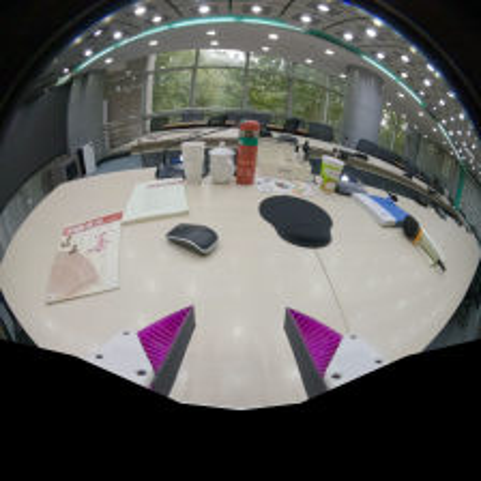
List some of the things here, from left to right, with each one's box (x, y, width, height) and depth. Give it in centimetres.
1. white notebook: [122, 178, 67, 45]; 51.4 cm
2. black office chair: [150, 116, 20, 17]; 365.3 cm
3. black computer mouse: [165, 223, 54, 33]; 35.5 cm
4. white paper cup: [180, 142, 26, 43]; 52.9 cm
5. black office chair: [183, 112, 21, 10]; 362.5 cm
6. black office chair: [208, 114, 20, 13]; 246.4 cm
7. white lidded mug: [210, 142, 24, 41]; 56.2 cm
8. red bottle: [236, 120, 24, 65]; 51.2 cm
9. sticker sheet: [256, 178, 58, 20]; 65.3 cm
10. black mouse pad: [260, 195, 73, 54]; 46.3 cm
11. black office chair: [283, 118, 18, 15]; 263.1 cm
12. black office chair: [307, 122, 26, 20]; 280.7 cm
13. white paper cup: [320, 155, 24, 38]; 57.4 cm
14. black office chair: [356, 140, 22, 17]; 273.5 cm

